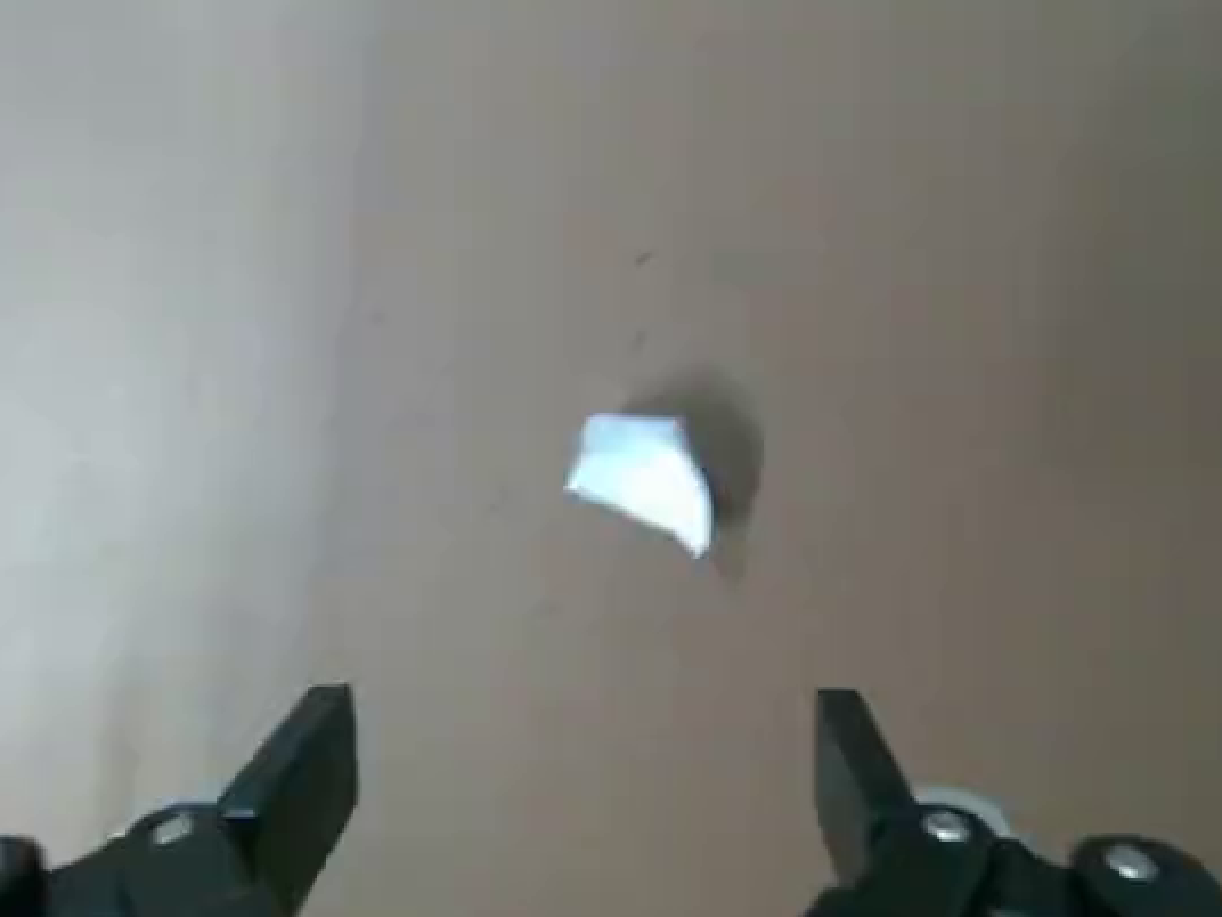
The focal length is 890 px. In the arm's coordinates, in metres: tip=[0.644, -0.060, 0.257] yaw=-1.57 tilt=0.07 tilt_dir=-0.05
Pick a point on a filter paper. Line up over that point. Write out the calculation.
Filter paper: pixel (641, 480)
Spot straight below the gripper: (620, 493)
Error right in the picture ≈ 0.010 m
Error up in the picture ≈ 0.006 m
Picture right, in the arm's axes = (cos(yaw), sin(yaw)) = (cos(-1.57), sin(-1.57)) = (0.001, -1.000)
Picture up, in the arm's axes = (-sin(yaw), cos(yaw)) = (1.000, 0.001)
Move = error right × picture right + error up × picture up = 0.010 × (0.001, -1.000) + 0.006 × (1.000, 0.001) = (0.006, -0.010) m
New position = tip + move = (0.644, -0.060) + (0.006, -0.010) = (0.650, -0.070) m
Distance to move = √(0.006² + (-0.010)²) = 0.012 m
Already lined up (within 0.02 m)? 0.012 < 0.02, so yes
